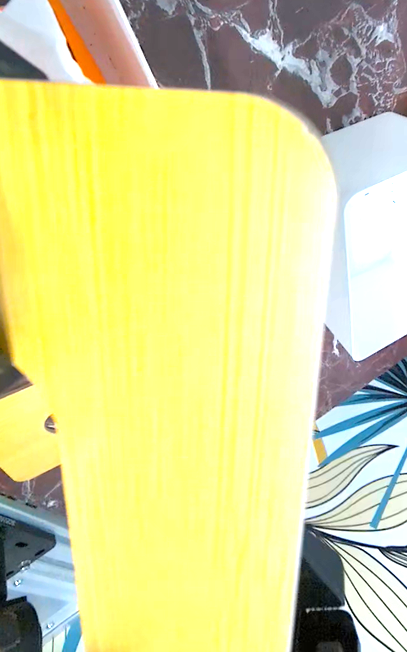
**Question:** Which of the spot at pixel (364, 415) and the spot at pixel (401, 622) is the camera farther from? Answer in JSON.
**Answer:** {"value": "spot at pixel (364, 415)"}

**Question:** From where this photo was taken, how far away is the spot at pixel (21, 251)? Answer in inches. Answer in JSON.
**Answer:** {"value_in": 3.0}

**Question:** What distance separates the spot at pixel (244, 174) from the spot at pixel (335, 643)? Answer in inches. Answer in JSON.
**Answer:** {"value_in": 8.4}

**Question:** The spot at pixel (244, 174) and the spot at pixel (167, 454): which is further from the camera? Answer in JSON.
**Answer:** {"value": "spot at pixel (167, 454)"}

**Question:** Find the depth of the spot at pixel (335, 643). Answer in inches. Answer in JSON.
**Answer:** {"value_in": 8.1}

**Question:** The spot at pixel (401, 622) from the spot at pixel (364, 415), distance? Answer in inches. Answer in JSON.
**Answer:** {"value_in": 10.1}

